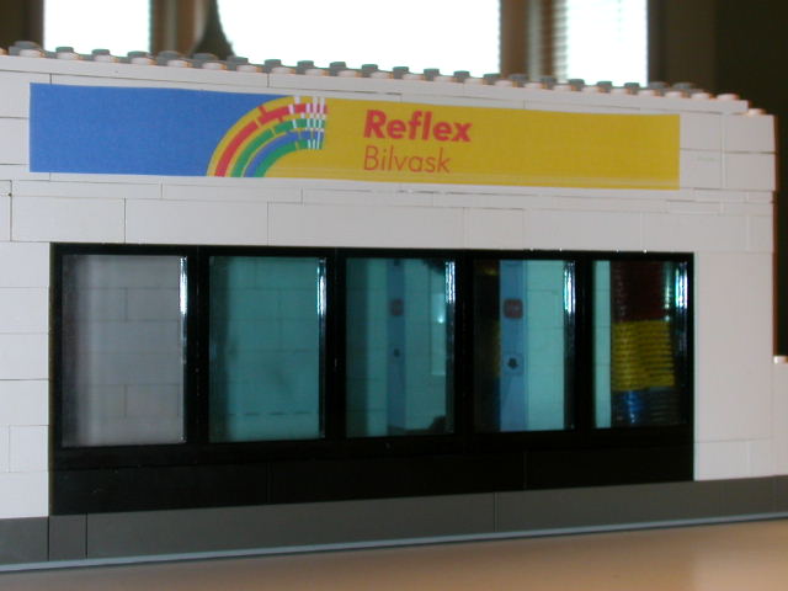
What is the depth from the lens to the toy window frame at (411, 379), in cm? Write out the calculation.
Edges: (51, 375), (692, 375)
True size parallel to the image plane ≈ 15.0 cm
Apparent size = 692 - 51 = 641 px
Focal length ≈ 1460 px
Distance = focal length * true size / apparent size = 1460 * 15.0 / 641 = 34.2 cm
